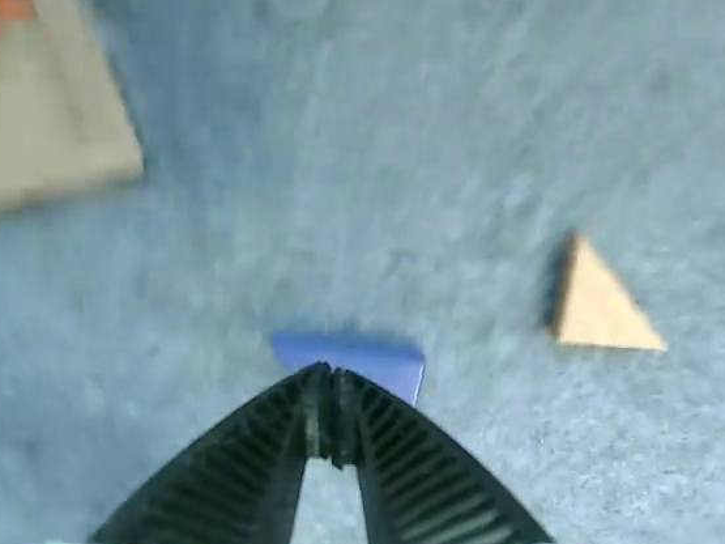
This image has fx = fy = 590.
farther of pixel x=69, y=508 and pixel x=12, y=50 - pixel x=69, y=508
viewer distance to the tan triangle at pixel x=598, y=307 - 17cm
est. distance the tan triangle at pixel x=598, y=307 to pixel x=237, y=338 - 11cm
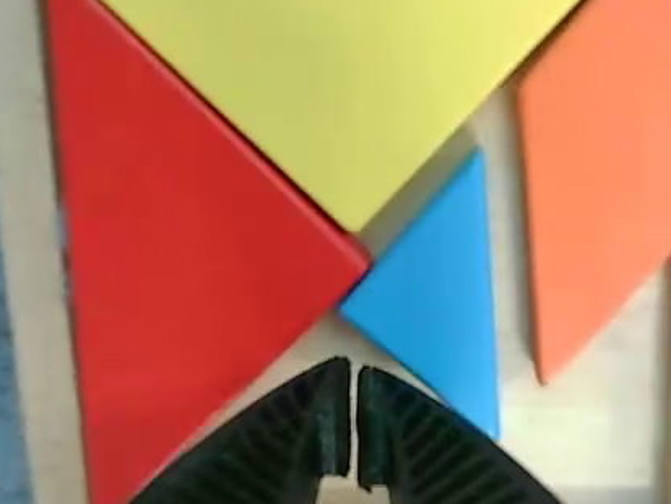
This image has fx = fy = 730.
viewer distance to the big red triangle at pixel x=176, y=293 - 12cm
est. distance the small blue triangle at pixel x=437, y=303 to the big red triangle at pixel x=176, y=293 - 4cm
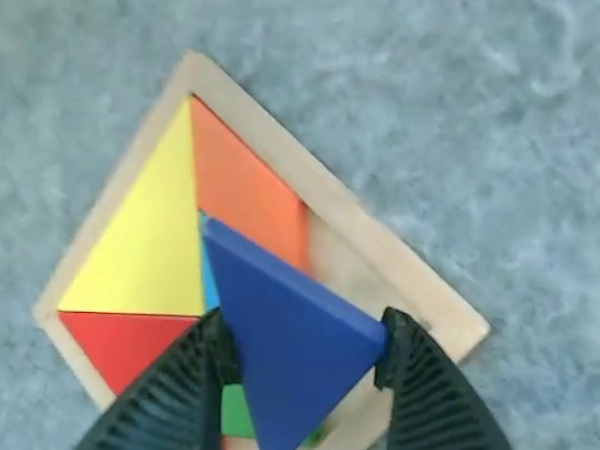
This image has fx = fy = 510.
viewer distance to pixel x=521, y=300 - 12cm
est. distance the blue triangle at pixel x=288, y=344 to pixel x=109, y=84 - 13cm
